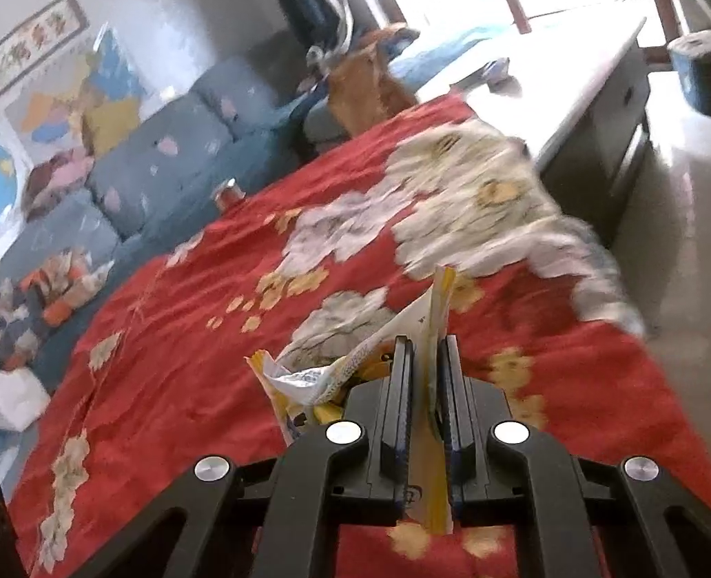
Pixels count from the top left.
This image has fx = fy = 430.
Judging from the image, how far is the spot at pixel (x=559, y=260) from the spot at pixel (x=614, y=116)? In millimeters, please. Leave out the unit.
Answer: 884
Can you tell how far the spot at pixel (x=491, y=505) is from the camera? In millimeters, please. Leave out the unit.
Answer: 63
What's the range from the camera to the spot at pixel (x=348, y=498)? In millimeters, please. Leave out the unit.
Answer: 68
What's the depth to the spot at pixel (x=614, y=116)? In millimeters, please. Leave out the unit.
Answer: 832
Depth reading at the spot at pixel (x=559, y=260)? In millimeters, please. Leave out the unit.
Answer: 232
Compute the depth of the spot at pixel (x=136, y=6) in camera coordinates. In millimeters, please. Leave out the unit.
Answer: 2273
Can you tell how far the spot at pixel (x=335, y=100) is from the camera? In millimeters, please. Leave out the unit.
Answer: 931
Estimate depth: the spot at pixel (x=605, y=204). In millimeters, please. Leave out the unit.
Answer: 852
